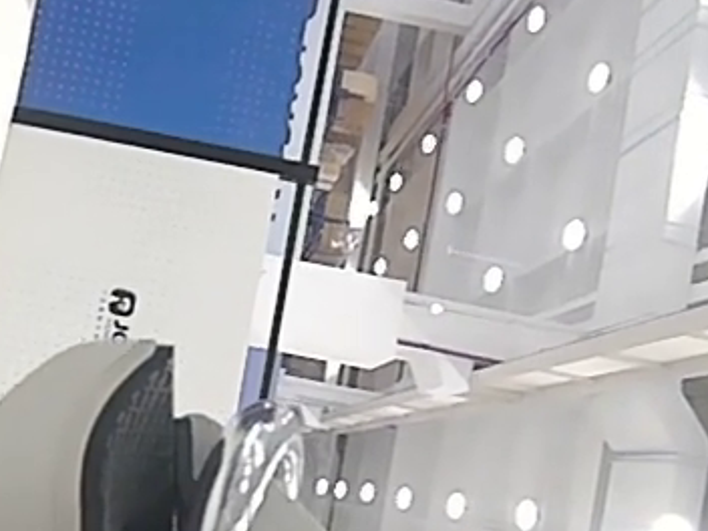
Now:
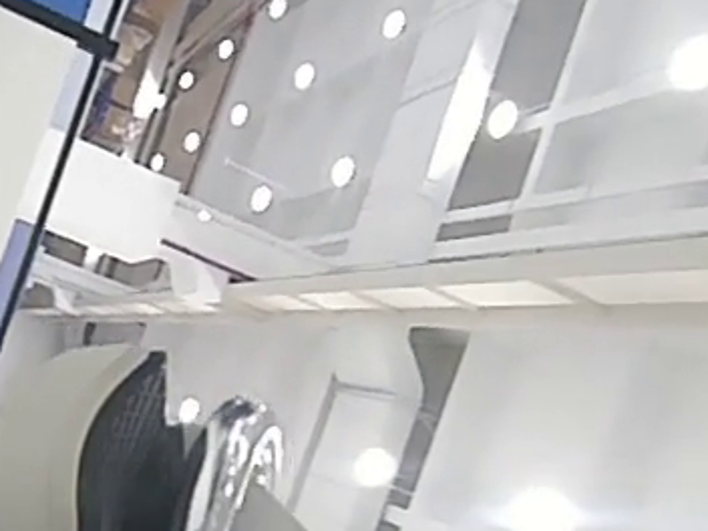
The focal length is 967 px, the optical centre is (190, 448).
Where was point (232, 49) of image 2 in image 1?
[435, 142]
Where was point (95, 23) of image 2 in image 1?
[293, 152]
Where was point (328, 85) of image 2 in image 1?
[542, 153]
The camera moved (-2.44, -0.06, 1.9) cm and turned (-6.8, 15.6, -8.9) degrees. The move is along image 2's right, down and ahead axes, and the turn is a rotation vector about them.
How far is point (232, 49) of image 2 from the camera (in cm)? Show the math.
Match in image 1: (435, 142)
Lens distortion: small
With the camera's turn undone = (435, 142) rotated by (6.8, -15.6, 8.9) degrees = (225, 47)
Shift in x = 225 − 232 = -7 px, too small to triangulate
Estimated depth ≈ 759.1 cm
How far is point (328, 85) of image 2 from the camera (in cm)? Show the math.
Match in image 1: (542, 153)
Lens distortion: small
With the camera's turn undone = (542, 153) rotated by (6.8, -15.6, 8.9) degrees = (321, 84)
Shift in x = 321 − 328 = -7 px, too small to triangulate
Estimated depth ≈ 725.2 cm
